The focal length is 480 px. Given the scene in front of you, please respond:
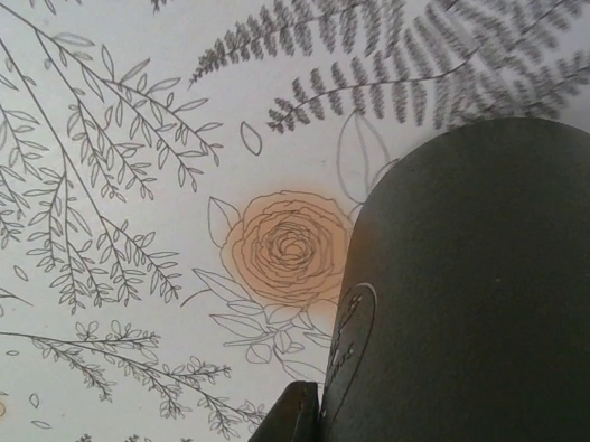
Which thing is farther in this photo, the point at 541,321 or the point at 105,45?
the point at 105,45

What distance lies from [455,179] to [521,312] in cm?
4.3

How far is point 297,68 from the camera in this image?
0.394 feet

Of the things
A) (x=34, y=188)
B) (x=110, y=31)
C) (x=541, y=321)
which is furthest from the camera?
(x=34, y=188)

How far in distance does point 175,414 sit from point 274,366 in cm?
4.4

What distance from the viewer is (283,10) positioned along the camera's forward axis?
114mm

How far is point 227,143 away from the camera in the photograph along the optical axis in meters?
0.130

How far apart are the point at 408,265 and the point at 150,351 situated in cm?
11.1

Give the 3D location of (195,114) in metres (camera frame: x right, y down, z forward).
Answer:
(-0.025, -0.027, 0.127)

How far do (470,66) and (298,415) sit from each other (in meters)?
0.091

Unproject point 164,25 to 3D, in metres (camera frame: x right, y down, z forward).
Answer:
(-0.031, -0.046, 0.118)

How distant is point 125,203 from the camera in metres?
0.140

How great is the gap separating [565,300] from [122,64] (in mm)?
111

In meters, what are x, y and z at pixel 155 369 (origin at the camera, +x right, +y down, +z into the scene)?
(-0.047, 0.051, 0.168)

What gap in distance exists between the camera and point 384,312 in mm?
80

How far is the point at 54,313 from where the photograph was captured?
0.160m

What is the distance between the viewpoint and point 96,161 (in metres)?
0.135

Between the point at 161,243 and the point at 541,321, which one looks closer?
the point at 541,321

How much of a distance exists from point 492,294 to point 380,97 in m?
0.069

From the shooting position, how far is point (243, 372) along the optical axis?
0.544 feet

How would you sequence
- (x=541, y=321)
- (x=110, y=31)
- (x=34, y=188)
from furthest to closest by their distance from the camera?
(x=34, y=188)
(x=110, y=31)
(x=541, y=321)

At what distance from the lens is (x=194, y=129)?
12.9 centimetres

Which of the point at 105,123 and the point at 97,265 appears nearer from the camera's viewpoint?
the point at 105,123
